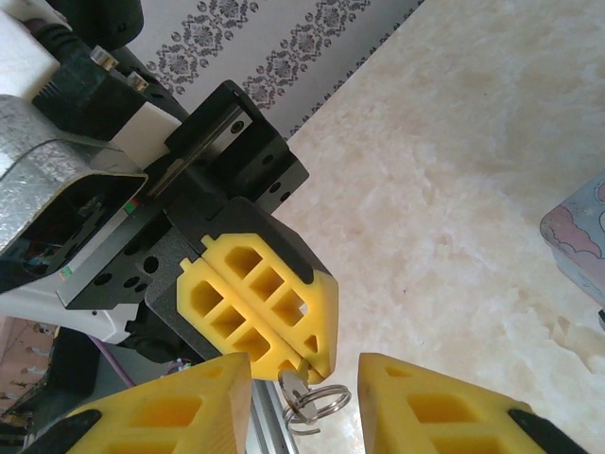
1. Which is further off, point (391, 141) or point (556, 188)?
point (391, 141)
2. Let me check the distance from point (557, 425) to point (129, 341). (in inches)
16.4
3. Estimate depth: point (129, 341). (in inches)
16.7
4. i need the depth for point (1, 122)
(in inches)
2.8
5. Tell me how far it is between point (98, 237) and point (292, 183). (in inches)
3.4
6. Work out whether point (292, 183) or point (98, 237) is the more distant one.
point (292, 183)
